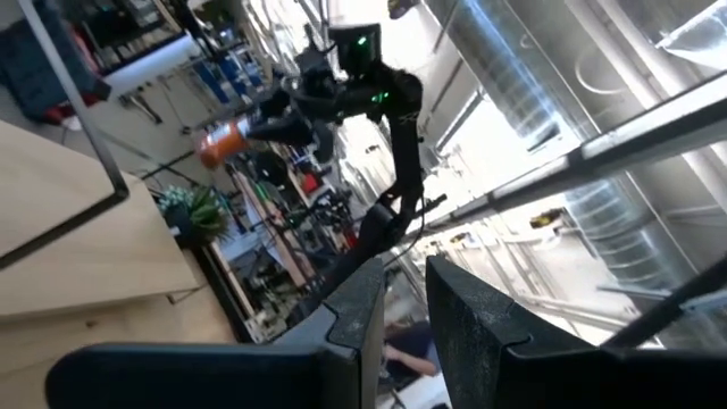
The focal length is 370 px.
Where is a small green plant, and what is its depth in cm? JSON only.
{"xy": [206, 209], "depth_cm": 66.8}
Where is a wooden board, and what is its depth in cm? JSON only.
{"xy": [115, 263], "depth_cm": 39.2}
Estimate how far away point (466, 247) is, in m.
3.577
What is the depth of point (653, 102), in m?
1.531
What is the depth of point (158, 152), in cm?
334.4
